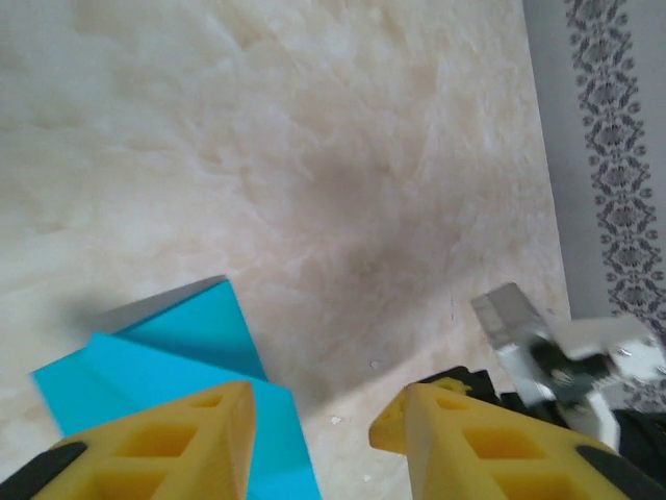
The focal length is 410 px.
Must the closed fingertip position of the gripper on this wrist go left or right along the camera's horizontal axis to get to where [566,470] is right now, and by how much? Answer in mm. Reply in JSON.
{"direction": "right", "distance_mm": 34}

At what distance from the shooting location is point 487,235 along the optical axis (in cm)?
44.3

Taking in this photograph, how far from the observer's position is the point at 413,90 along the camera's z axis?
1.209 feet

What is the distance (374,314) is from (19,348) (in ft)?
0.71

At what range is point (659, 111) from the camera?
21.33 inches

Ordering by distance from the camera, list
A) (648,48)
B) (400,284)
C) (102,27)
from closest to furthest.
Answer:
(102,27) < (400,284) < (648,48)

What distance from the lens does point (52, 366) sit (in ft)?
0.55

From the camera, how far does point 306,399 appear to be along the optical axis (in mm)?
259

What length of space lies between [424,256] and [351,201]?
9.7cm

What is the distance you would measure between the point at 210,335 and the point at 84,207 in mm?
85

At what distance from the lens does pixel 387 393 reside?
1.025 feet

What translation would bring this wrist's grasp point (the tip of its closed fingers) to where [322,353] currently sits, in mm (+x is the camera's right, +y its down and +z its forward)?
(-3, 32, 177)

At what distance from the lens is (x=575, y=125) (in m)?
0.61

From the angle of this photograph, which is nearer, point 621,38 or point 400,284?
point 400,284

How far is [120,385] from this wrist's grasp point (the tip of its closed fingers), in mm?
120

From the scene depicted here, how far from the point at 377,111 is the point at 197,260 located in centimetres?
19.7

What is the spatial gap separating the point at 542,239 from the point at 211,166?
0.49 m

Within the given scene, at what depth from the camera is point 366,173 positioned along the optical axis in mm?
316

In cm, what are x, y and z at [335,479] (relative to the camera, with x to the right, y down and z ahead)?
(0.6, 15.0, 27.0)

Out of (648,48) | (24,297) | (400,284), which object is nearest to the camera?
(24,297)

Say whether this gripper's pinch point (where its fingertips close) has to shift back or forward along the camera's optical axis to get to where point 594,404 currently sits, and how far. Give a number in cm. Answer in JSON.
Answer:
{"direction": "forward", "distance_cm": 6.7}

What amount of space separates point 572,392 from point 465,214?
10.85 inches

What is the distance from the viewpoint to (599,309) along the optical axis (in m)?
0.63

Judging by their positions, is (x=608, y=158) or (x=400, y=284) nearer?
(x=400, y=284)

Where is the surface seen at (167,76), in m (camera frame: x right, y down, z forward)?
(-0.083, -0.093, 0.213)

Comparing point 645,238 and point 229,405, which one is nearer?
point 229,405

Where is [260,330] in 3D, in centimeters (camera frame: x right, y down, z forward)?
(-3.8, 4.5, 24.0)
